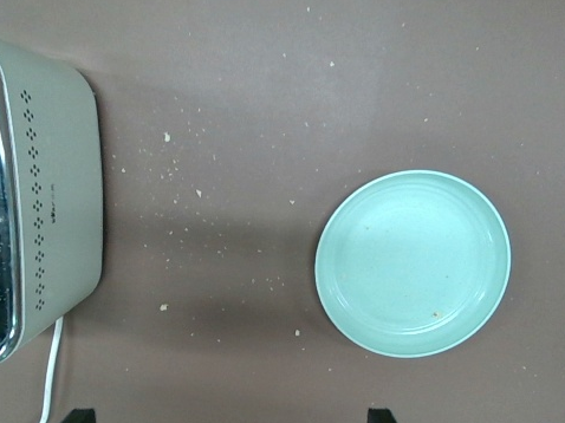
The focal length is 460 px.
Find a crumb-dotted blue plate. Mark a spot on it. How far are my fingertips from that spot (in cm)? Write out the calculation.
Where the fingertips would meet: pixel (234, 418), depth ~ 16.4 cm
Crumb-dotted blue plate: pixel (413, 269), depth ~ 49.1 cm
Forward = object depth - fingertip depth = 49.1 - 16.4 = 32.7 cm
Right of the fingertips ~ 17.1 cm
Down from the fingertips ~ -3.5 cm
Distance = sqrt(forward**2 + right**2 + down**2) = sqrt(32.7**2 + 17.1**2 + (-3.5)**2) = 37.1 cm
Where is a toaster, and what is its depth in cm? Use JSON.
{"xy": [18, 109], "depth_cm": 31.7}
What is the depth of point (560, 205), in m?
0.474
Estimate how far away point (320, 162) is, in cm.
47.3
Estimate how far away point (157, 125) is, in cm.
47.1
